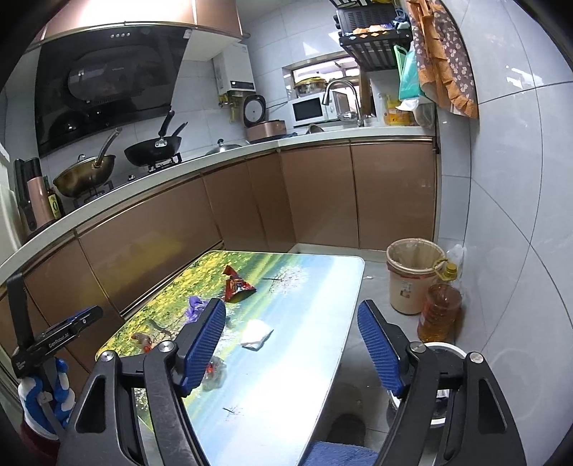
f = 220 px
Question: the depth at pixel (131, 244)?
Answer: roughly 0.611 m

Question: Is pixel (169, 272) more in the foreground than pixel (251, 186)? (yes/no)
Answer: yes

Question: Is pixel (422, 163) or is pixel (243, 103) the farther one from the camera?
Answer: pixel (243, 103)

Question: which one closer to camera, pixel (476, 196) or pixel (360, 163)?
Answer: pixel (476, 196)

